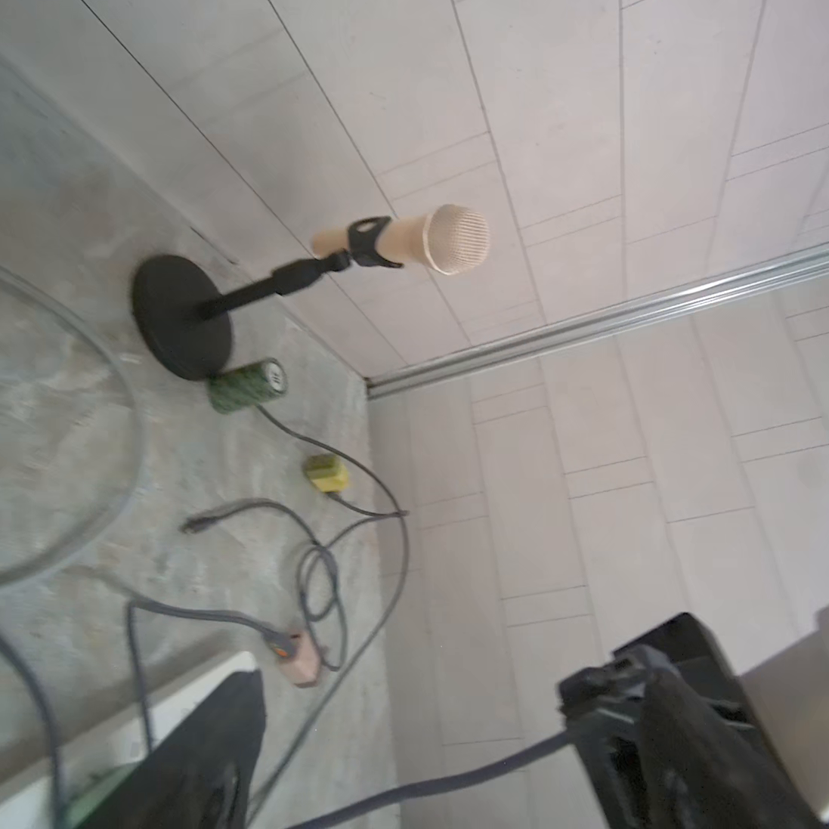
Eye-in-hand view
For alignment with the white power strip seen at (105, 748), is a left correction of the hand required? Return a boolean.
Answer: True
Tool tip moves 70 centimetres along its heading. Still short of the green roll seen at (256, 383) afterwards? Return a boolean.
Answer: False
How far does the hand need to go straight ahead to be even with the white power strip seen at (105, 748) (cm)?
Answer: 12.2 centimetres
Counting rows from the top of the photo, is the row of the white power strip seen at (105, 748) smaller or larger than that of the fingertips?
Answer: Larger
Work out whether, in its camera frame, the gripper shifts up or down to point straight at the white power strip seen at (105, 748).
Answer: Down
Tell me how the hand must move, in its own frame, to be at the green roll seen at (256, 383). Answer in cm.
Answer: Left: 18.5 centimetres, then down: 11.9 centimetres, then forward: 37.6 centimetres
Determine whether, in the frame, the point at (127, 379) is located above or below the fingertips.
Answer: Above
